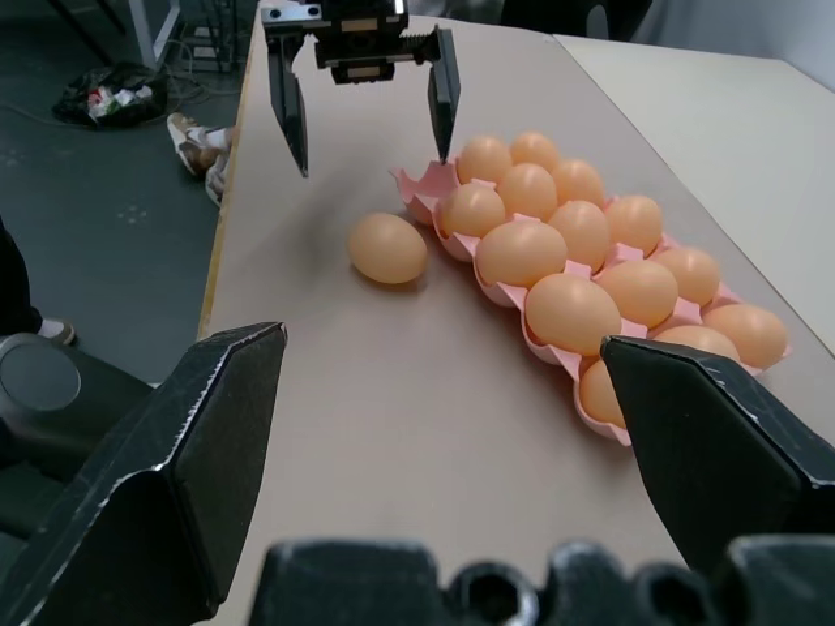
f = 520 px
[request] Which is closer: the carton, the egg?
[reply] the egg
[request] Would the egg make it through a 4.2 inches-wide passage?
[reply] yep
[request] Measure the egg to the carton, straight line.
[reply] 3.3 inches
